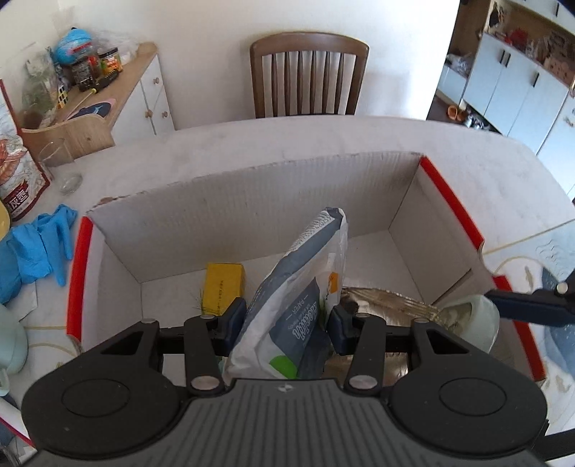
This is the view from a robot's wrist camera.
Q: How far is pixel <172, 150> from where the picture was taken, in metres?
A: 0.371
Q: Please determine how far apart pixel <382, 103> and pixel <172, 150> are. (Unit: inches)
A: 45.0
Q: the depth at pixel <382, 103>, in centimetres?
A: 114.3
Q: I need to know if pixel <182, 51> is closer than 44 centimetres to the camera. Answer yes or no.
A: No
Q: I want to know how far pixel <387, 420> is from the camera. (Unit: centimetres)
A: 4.6
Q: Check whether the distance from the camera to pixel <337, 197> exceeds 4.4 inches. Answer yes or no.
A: Yes
